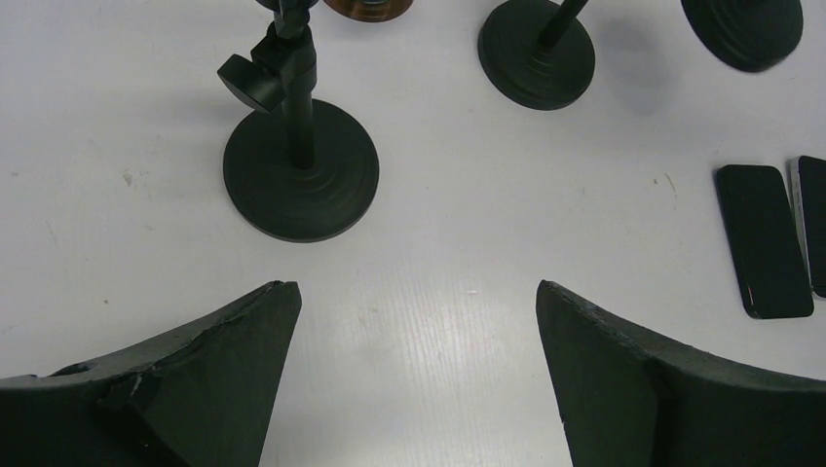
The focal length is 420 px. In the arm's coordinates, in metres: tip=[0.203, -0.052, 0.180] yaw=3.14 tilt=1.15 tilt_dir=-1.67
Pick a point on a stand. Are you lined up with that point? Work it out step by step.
Stand: pixel (538, 58)
Where the gripper would land if it went straight down: (366, 321)
Error right in the picture ≈ 0.141 m
Error up in the picture ≈ 0.231 m
Picture right, in the arm's axes = (cos(yaw), sin(yaw)) = (cos(3.14), sin(3.14)) = (-1.000, 0.002)
Picture up, in the arm's axes = (-sin(yaw), cos(yaw)) = (-0.002, -1.000)
Move = error right × picture right + error up × picture up = 0.141 × (-1.000, 0.002) + 0.231 × (-0.002, -1.000) = (-0.141, -0.231) m
New position = tip + move = (0.203, -0.052) + (-0.141, -0.231) = (0.062, -0.283) m
Distance to move = √((-0.141)² + (-0.231)²) = 0.271 m
Lined up (within 0.02 m)? 0.271 ≥ 0.02, so no
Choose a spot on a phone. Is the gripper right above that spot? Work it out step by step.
Phone: pixel (769, 267)
Where the gripper would land if it went straight down: (366, 321)
Error right in the picture ≈ 0.368 m
Error up in the picture ≈ 0.056 m
Picture right, in the arm's axes = (cos(yaw), sin(yaw)) = (cos(3.14), sin(3.14)) = (-1.000, 0.002)
Picture up, in the arm's axes = (-sin(yaw), cos(yaw)) = (-0.002, -1.000)
Move = error right × picture right + error up × picture up = 0.368 × (-1.000, 0.002) + 0.056 × (-0.002, -1.000) = (-0.368, -0.055) m
New position = tip + move = (0.203, -0.052) + (-0.368, -0.055) = (-0.165, -0.107) m
Distance to move = √((-0.368)² + (-0.055)²) = 0.372 m
Lined up (within 0.02 m)? 0.372 ≥ 0.02, so no
